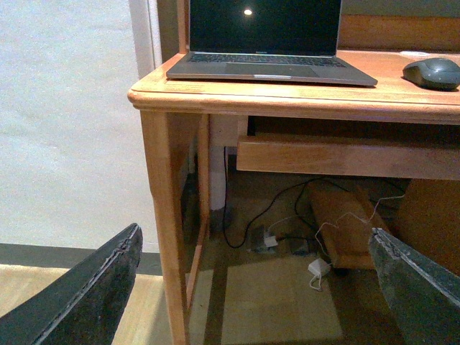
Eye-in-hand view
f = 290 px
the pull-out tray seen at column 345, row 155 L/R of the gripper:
right
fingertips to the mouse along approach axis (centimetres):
33.8
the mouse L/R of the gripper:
right
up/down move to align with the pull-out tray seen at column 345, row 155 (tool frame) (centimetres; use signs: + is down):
10.2
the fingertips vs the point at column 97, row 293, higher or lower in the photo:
higher
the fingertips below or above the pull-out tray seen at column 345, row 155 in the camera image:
below
